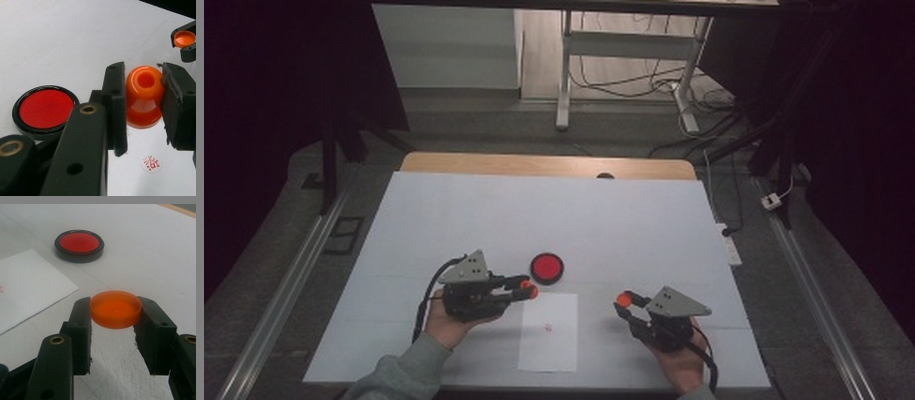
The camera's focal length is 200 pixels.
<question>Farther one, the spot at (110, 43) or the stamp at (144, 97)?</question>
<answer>the spot at (110, 43)</answer>
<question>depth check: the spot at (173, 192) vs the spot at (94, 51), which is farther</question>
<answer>the spot at (94, 51)</answer>
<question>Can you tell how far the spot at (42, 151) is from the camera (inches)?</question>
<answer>approximately 2.8 inches</answer>
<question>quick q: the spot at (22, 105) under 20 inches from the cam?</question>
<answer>yes</answer>
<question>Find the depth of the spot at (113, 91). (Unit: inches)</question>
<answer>approximately 3.2 inches</answer>
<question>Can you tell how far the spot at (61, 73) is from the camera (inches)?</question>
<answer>approximately 11.4 inches</answer>
